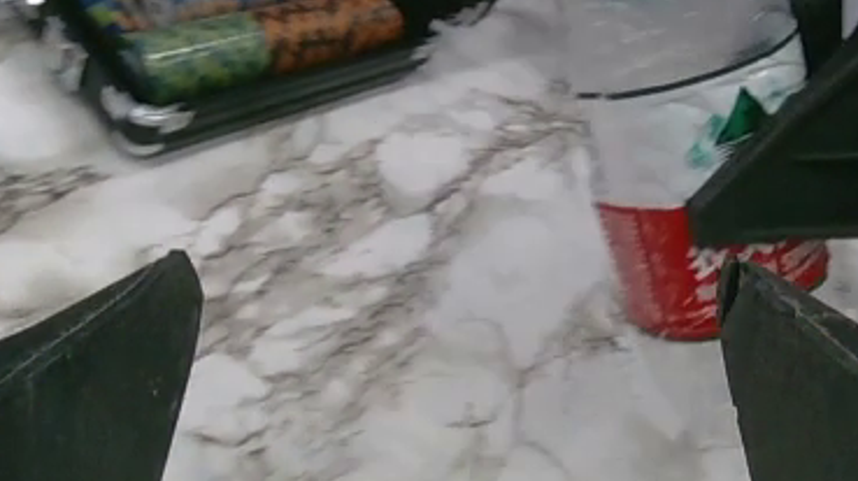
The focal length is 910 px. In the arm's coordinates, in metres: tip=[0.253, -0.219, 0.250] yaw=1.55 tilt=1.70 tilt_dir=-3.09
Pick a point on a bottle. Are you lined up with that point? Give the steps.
Bottle: at (677, 19)
Where the gripper would land, going straight down: below the image
Gap right in the image ≈ 0.062 m
Gap up in the image ≈ 0.118 m
Image right, in the arm's axes = (cos(yaw), sin(yaw)) = (cos(1.55), sin(1.55)) = (0.021, 1.000)
Image up, in the arm's axes = (-sin(yaw), cos(yaw)) = (-1.000, 0.021)
Move = gap right * image right + gap up * image up = 0.062 * (0.021, 1.000) + 0.118 * (-1.000, 0.021) = (-0.117, 0.064) m
Goal = tip + move = (0.253, -0.219) + (-0.117, 0.064) = (0.136, -0.155) m
Length of the move = sqrt((-0.117)^2 + 0.064^2) = 0.133 m
Lined up (within 0.02 m)? 0.133 >= 0.02, so no
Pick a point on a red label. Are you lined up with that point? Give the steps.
Red label: at (670, 277)
Where the gripper would land, going straight down: below the image
Gap right in the image ≈ 0.098 m
Gap up in the image ≈ 0.090 m
Image right, in the arm's axes = (cos(yaw), sin(yaw)) = (cos(1.55), sin(1.55)) = (0.021, 1.000)
Image up, in the arm's axes = (-sin(yaw), cos(yaw)) = (-1.000, 0.021)
Move = gap right * image right + gap up * image up = 0.098 * (0.021, 1.000) + 0.090 * (-1.000, 0.021) = (-0.088, 0.100) m
Goal = tip + move = (0.253, -0.219) + (-0.088, 0.100) = (0.165, -0.119) m
Length of the move = sqrt((-0.088)^2 + 0.100^2) = 0.133 m
Lined up (within 0.02 m)? 0.133 >= 0.02, so no
